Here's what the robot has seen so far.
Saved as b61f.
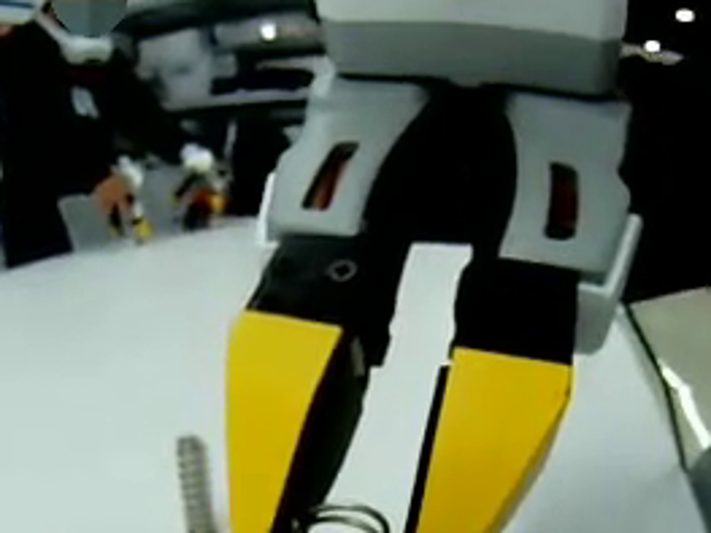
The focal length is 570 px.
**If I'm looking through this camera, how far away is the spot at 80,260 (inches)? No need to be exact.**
45 inches

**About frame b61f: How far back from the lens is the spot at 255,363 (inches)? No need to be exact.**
4 inches

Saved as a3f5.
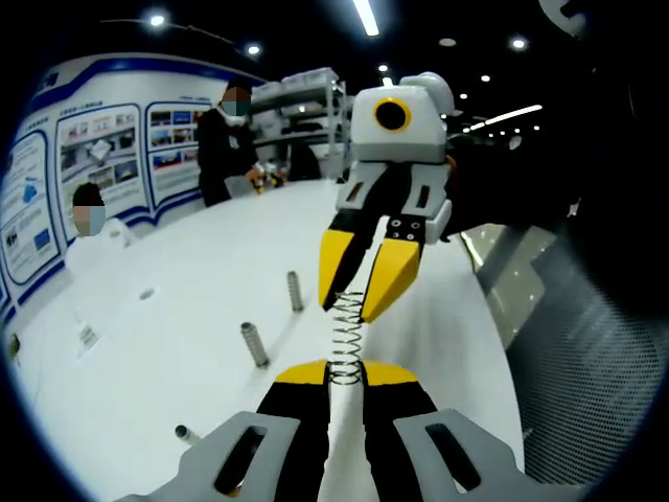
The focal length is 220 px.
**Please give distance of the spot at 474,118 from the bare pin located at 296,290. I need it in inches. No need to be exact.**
241 inches

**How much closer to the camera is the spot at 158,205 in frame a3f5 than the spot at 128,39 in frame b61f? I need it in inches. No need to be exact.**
53 inches

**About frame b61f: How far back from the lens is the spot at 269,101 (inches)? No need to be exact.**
96 inches

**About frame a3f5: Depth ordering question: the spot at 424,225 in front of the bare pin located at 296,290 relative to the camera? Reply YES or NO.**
YES

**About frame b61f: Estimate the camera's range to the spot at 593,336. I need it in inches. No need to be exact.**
4 inches

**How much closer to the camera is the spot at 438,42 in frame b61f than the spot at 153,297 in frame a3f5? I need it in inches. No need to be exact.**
7 inches

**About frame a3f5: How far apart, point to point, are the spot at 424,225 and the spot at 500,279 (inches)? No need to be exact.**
12 inches

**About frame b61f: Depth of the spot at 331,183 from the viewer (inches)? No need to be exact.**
5 inches

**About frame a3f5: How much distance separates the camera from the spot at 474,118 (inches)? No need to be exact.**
157 inches

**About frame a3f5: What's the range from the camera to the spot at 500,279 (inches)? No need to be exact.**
12 inches

